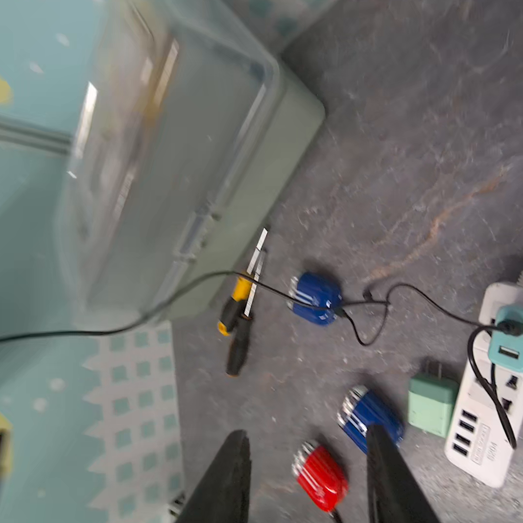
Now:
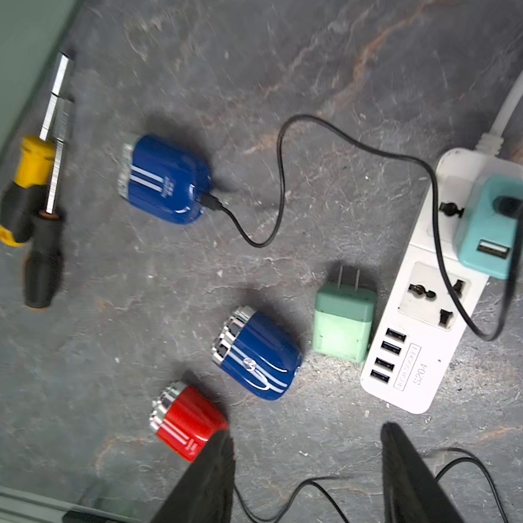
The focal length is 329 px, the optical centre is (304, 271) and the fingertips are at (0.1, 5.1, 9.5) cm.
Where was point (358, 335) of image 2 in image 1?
[441, 414]
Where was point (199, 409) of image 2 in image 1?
[328, 465]
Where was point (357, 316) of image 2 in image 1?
[440, 398]
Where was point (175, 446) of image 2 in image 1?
[310, 493]
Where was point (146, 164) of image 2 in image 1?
[303, 288]
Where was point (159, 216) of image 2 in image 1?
[308, 319]
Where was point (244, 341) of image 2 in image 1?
[359, 411]
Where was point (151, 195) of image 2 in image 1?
[304, 307]
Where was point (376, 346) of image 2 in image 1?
[455, 424]
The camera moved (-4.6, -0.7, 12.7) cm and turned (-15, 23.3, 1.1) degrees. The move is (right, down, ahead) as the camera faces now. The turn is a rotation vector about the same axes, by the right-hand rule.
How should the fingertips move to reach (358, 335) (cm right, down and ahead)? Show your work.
Same point in image 1: (441, 414)
Lens distortion: small
With the camera's turn undone = (441, 414) rotated by (15, -23.3, -1.1) degrees = (297, 312)
Shift in x = 297 − 358 = -61 px
Pixels from centre = 297 − 304 = -7 px
Depth = (focal length × move right − pixels from centre × move ahead) / shift = (329 × (-4.6) − (-7) × 12.7) / (-61) = (-1513.4 − (-88.9)) / (-61) = -1424.5 / (-61) = 23.4 cm
Right of the camera ≈ 3.9 cm
Down from the camera ≈ 4.3 cm
Offset = (right, down, depth) − fingertips = (3.9, 4.3, 23.4) − (0.1, 5.1, 9.5) = (3.8, -0.8, 13.9) cm
If I closed now, would that point be between the fingertips? no
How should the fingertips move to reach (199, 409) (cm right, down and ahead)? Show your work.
Same point in image 1: (328, 465)
Lens distortion: small, but non-square pixels can throw off triangulation
Depth by eye ≈ 30.4 cm
Right of the camera ≈ -9.7 cm
Down from the camera ≈ 11.9 cm
Offset = (right, down, depth) − fingertips = (-9.7, 11.9, 30.4) − (0.1, 5.1, 9.5) = (-9.8, 6.8, 20.9) cm
If I closed now, would that point be between the fingertips? no
